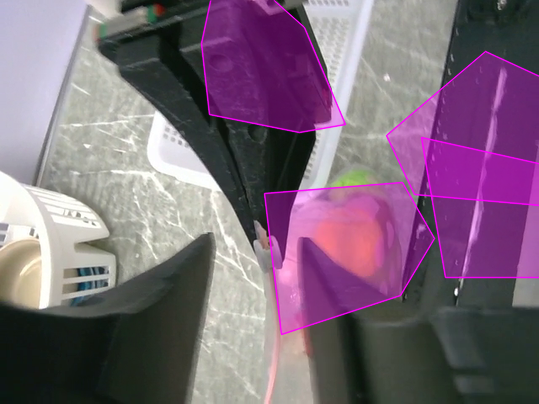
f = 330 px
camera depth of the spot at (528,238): 396 mm
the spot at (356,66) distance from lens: 446 mm
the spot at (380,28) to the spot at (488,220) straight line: 312 mm
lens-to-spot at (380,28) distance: 487 mm
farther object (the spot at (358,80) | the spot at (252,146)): the spot at (358,80)
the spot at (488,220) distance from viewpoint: 411 mm
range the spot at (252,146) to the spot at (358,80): 410 mm
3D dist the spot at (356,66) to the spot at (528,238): 306 mm
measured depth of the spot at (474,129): 429 mm
